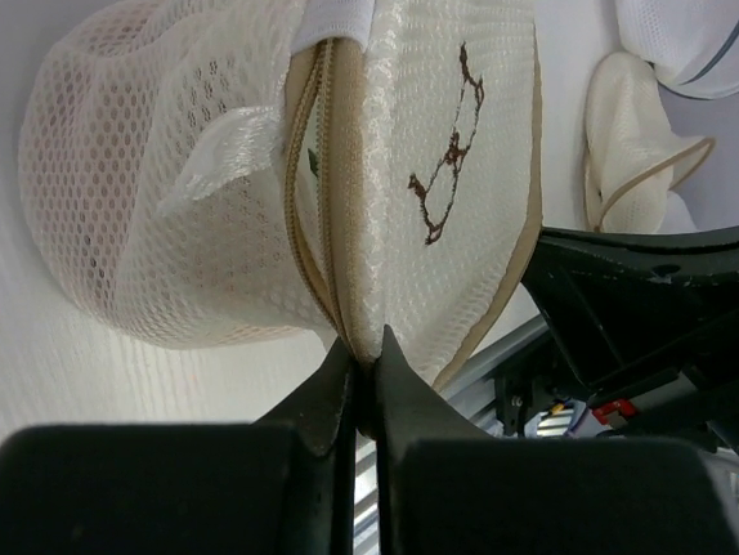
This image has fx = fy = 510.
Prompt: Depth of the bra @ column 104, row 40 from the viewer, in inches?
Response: 6.7 inches

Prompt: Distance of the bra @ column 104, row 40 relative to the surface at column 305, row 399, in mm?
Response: 153 millimetres

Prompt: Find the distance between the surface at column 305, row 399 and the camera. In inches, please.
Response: 3.6 inches

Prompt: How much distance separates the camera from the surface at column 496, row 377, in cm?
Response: 44.0 centimetres

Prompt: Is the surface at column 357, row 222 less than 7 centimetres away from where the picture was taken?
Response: no

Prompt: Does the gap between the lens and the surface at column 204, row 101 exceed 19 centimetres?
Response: no

